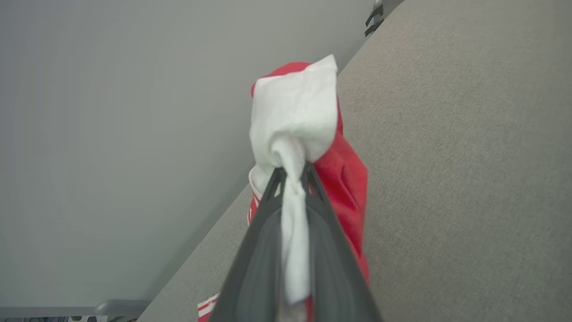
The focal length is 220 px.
In terms of distance from the camera, does the surface at column 155, row 81 exceed the surface at column 418, row 218?
A) Yes
B) No
A) Yes
Tell me the distance between the camera and the surface at column 516, row 238.
A) 10cm
B) 20cm
C) 40cm
B) 20cm
Are the camera and the surface at column 157, row 117 less than 18cm apart?
A) No
B) Yes
A) No
Check if the surface at column 506, row 145 is closer to camera than the surface at column 405, row 11.
A) No
B) Yes
B) Yes
If you stretched a string from the surface at column 155, row 81 straight to the surface at column 506, row 145, how long would it be?
A) 93cm
B) 52cm
B) 52cm
Compute the depth of the surface at column 265, row 61 in camera coordinates.
A) 98cm
B) 52cm
B) 52cm
The surface at column 405, row 11 is how far from the surface at column 516, row 238?
A) 48cm
B) 22cm
C) 15cm
D) 33cm
A) 48cm
